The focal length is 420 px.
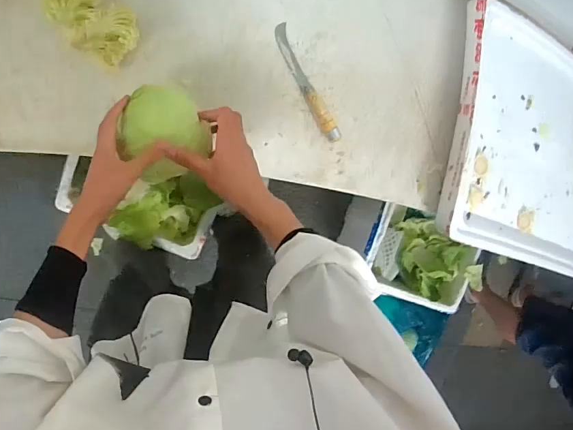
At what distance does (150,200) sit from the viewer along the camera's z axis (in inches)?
41.81

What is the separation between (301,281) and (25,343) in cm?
29.8

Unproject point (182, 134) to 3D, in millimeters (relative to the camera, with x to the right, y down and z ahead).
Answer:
(-126, -103, 512)

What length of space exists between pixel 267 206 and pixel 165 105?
19.0 centimetres

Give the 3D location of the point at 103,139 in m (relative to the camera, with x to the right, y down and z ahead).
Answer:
(-0.227, -0.103, 0.495)

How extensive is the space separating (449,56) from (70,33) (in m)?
0.632

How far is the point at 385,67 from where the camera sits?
69.1 cm

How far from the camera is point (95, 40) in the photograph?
0.535 meters

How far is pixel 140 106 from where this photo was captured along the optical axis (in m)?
0.515

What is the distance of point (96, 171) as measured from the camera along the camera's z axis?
18.33 inches

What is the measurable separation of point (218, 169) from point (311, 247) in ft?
0.493

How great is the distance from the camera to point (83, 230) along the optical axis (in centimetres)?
43.8

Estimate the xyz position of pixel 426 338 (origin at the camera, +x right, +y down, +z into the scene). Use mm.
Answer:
(604, 467, 1619)

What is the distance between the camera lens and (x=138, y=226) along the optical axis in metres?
1.045

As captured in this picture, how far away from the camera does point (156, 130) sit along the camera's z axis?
1.646ft

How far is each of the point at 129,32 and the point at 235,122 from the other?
8.10 inches

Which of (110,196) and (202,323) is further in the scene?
(202,323)

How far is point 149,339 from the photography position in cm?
48.9

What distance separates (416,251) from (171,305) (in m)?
1.008
